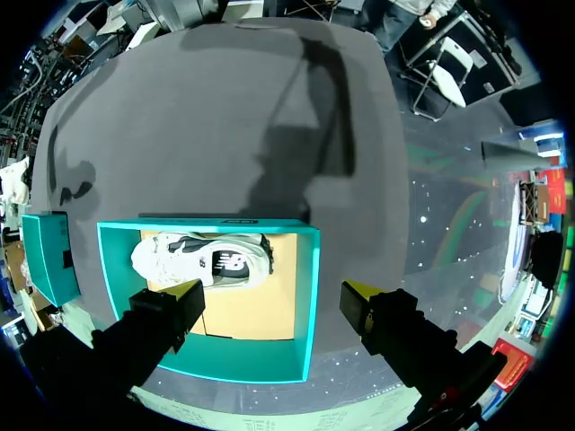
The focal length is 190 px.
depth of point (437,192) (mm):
1206
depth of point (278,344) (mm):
364
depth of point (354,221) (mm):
387
